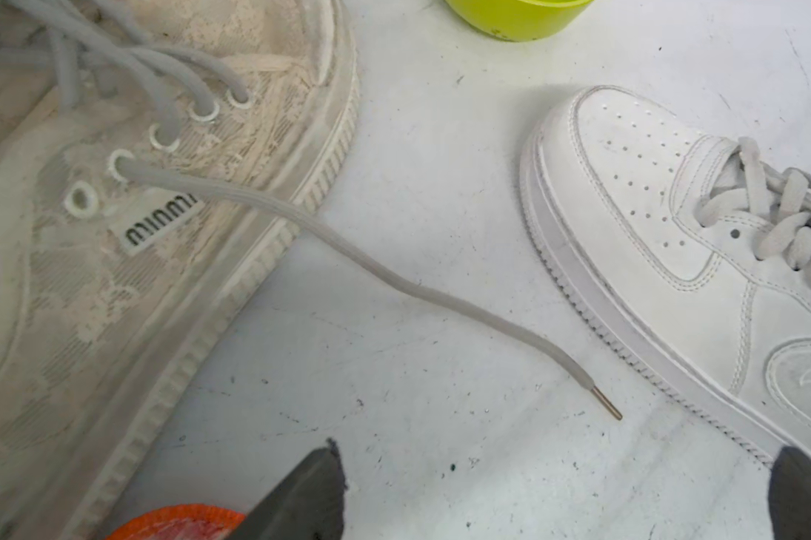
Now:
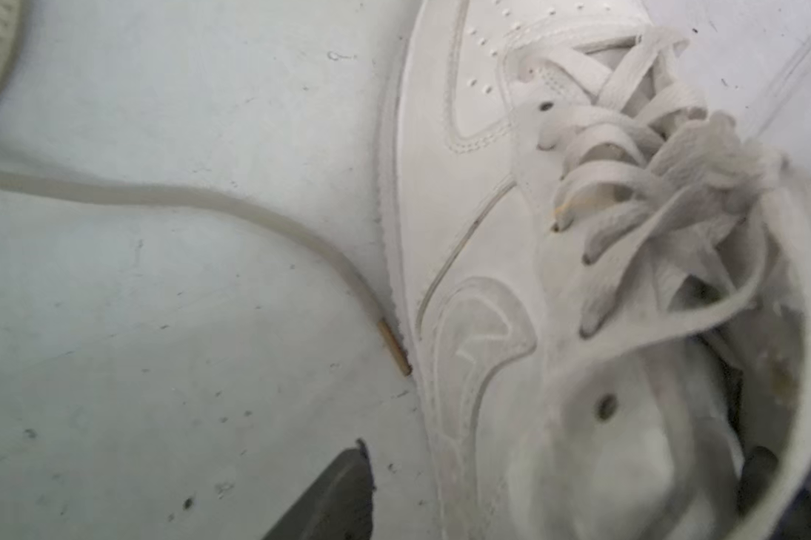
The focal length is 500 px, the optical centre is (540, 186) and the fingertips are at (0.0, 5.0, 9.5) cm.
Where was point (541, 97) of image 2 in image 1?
[727, 227]
